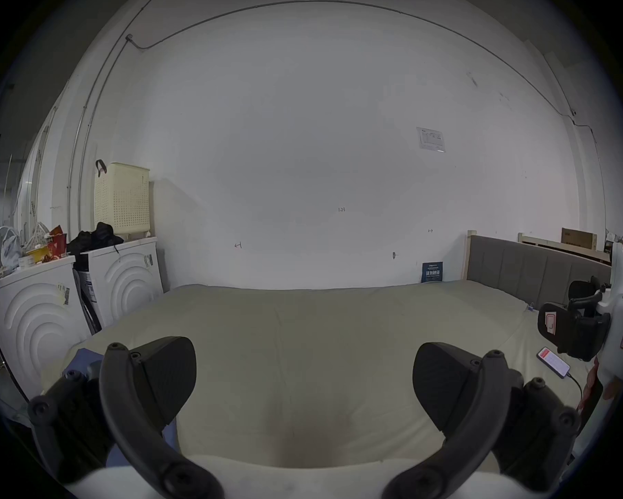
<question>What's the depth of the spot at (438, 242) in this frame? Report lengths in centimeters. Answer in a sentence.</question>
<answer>I'd say 114.0 centimeters.</answer>
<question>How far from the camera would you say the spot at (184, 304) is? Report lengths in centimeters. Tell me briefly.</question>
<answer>84.6 centimeters or so.</answer>
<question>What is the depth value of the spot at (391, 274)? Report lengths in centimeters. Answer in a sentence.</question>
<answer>I'd estimate 117.0 centimeters.</answer>
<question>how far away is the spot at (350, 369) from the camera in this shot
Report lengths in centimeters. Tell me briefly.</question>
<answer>Maybe 46.1 centimeters.</answer>
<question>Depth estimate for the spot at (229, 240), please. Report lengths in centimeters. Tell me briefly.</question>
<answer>About 114.6 centimeters.</answer>
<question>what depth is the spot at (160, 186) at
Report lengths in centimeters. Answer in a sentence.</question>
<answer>Its depth is about 109.1 centimeters.</answer>
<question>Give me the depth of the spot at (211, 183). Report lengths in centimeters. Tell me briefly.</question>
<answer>109.6 centimeters.</answer>
